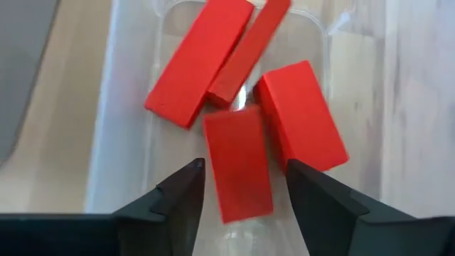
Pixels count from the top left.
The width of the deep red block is 1.1in.
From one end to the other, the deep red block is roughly 2.2in.
